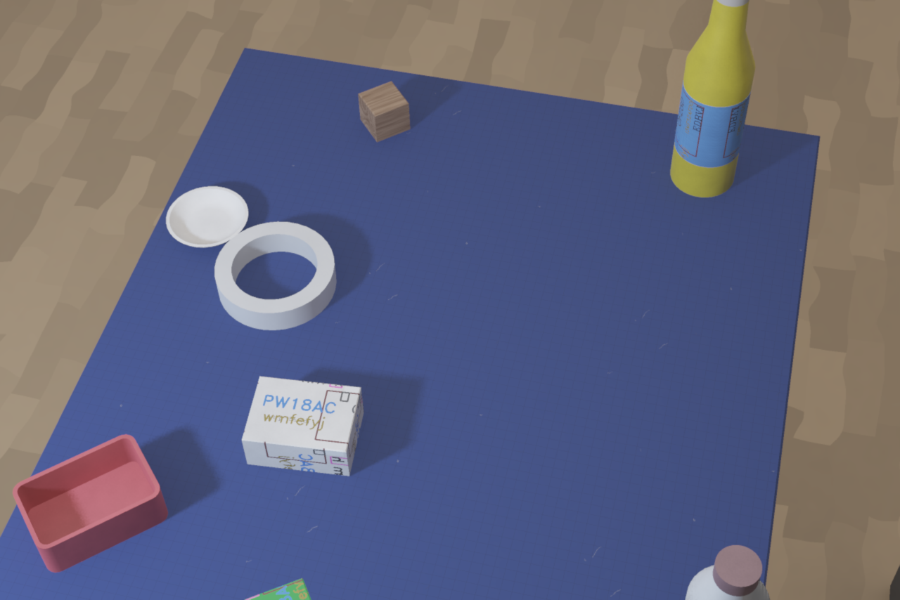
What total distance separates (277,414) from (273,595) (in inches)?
12.25

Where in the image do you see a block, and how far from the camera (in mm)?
[384,111], 1374 mm

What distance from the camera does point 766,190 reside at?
134.9 centimetres

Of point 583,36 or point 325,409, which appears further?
point 583,36

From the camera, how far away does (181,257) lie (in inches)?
51.62

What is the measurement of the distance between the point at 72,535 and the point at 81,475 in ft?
0.234

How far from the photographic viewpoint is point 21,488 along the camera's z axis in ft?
3.677

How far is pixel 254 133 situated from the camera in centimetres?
141.0

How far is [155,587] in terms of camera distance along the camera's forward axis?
1.102 meters

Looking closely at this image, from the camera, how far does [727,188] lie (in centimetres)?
134.8

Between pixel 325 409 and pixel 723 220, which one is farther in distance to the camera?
pixel 723 220

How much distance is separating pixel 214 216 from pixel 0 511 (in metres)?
0.971

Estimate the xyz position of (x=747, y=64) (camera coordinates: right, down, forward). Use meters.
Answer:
(0.254, -0.202, 1.235)

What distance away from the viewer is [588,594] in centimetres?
109.2

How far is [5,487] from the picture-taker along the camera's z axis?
7.011 feet

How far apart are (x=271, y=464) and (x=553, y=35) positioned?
68.48 inches

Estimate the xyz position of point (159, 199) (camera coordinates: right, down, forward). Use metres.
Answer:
(-0.503, -0.173, 2.497)
